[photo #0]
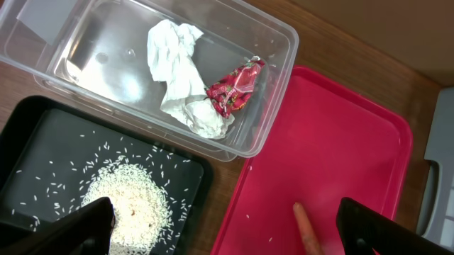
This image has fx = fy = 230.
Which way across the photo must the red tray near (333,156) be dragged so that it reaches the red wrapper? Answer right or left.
left
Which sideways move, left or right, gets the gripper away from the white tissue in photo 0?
right
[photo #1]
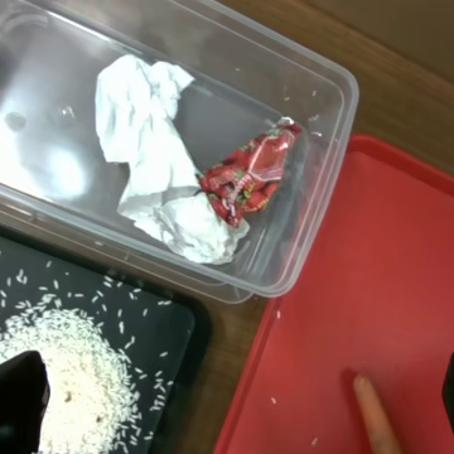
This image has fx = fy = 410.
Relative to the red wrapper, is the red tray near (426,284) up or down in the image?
down
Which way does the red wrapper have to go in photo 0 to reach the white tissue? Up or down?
up
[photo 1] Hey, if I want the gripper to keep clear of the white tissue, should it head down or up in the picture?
down
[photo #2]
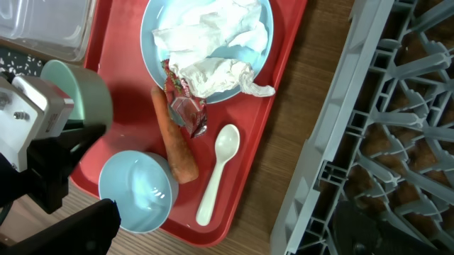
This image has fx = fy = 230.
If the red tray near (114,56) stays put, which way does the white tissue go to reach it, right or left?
left
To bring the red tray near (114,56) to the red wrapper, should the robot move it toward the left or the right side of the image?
right
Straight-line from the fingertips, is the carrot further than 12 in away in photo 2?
no
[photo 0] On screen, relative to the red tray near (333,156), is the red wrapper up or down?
up
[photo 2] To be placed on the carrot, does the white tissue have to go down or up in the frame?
down
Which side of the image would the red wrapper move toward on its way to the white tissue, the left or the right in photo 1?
left
